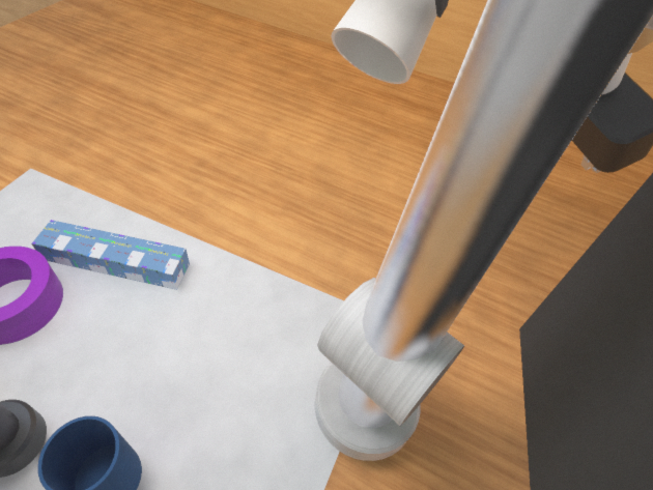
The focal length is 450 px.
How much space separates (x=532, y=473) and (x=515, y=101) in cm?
34.5

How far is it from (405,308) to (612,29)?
0.197 metres

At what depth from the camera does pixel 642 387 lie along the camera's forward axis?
0.292 metres

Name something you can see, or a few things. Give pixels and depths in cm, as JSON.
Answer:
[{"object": "box", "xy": [113, 254], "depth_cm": 58.3}]

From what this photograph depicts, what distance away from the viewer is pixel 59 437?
1.314 feet

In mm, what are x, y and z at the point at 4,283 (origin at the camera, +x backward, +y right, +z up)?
(-579, -428, -51)

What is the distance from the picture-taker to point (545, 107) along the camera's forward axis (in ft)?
0.681

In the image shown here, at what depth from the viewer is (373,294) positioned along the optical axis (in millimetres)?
351

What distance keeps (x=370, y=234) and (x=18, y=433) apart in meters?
0.499

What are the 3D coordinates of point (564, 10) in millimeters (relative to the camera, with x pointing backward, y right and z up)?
(-183, 95, 94)

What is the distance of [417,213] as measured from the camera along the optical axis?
0.921ft

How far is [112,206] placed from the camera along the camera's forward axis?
0.684 metres

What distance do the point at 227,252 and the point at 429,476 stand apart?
1.252ft

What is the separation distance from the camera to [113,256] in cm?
58.1

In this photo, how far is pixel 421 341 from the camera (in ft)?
1.116
